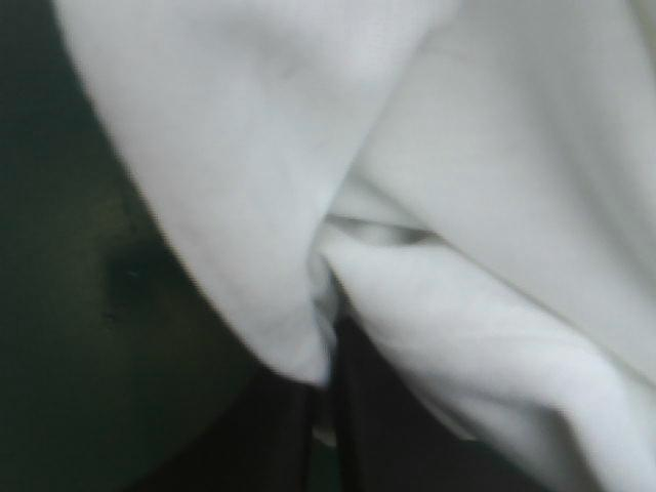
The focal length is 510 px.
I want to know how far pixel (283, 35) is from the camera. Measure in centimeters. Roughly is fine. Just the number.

9

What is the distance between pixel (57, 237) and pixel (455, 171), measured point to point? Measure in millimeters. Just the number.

83

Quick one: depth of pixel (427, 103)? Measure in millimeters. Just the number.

96

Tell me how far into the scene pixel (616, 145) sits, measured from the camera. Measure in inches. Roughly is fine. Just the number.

4

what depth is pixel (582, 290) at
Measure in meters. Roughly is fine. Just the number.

0.10

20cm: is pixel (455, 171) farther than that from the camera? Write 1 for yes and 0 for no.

0

